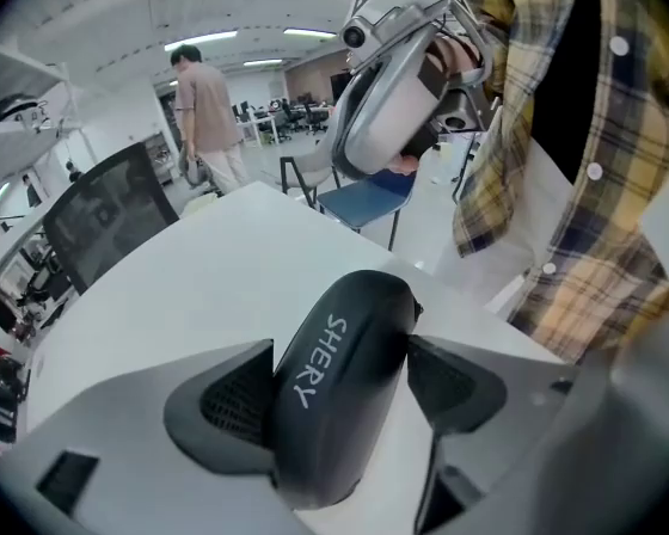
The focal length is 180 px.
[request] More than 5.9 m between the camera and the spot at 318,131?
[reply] no
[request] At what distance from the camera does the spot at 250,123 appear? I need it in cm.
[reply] 327.5 cm
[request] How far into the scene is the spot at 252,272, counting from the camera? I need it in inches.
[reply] 8.5 in
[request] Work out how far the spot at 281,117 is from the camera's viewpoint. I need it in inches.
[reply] 146.5 in
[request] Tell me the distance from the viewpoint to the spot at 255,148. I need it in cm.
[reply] 375.5 cm
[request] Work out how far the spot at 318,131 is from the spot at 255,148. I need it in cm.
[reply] 175.2 cm
